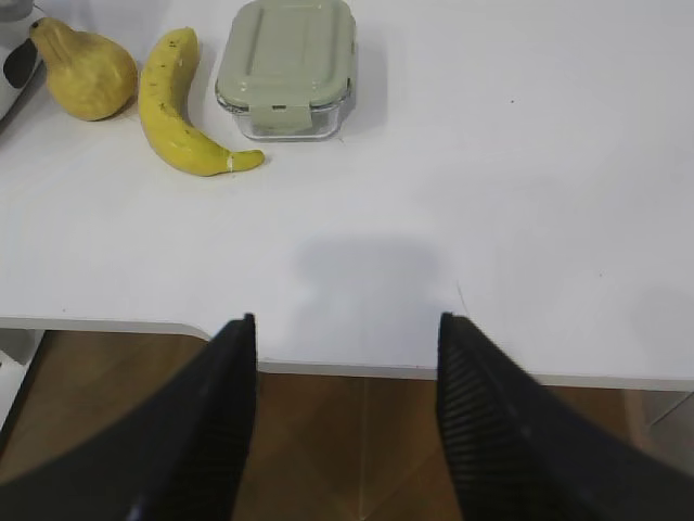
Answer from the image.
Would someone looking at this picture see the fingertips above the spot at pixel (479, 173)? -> No.
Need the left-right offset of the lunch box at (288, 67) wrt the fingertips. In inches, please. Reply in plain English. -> The off-center distance of the lunch box at (288, 67) from the gripper centerline is 1.4 inches to the left.
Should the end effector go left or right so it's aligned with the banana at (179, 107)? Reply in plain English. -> For alignment with the banana at (179, 107), the direction of travel is left.
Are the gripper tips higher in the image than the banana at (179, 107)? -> No.
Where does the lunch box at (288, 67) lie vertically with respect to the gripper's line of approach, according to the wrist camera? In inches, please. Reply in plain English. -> In gripper coordinates, the vertical delta from the gripper's pointing axis to the lunch box at (288, 67) is 1.0 inches up.
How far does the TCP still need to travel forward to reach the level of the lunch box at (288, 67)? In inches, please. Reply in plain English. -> The lunch box at (288, 67) lies ahead of the gripper tips, along the gripper axis, by 13.0 inches.
